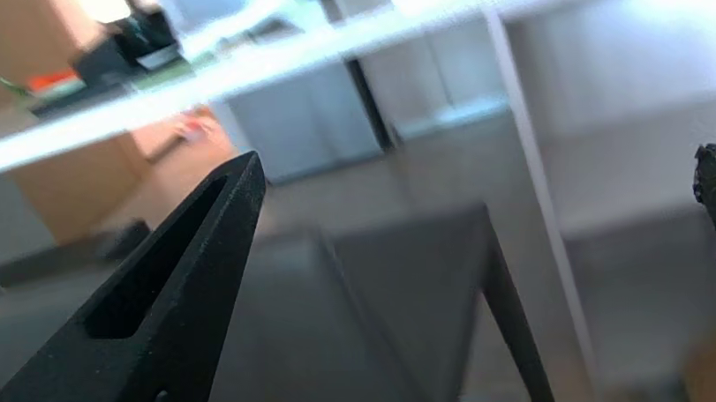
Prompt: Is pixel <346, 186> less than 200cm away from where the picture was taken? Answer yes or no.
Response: No

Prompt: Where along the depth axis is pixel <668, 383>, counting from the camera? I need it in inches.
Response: 34.1in

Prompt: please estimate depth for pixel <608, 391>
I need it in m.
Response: 0.912m

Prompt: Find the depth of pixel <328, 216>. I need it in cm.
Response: 225.1cm

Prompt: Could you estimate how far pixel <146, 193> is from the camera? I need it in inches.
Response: 141.9in

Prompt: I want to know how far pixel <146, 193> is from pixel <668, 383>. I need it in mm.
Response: 3281mm

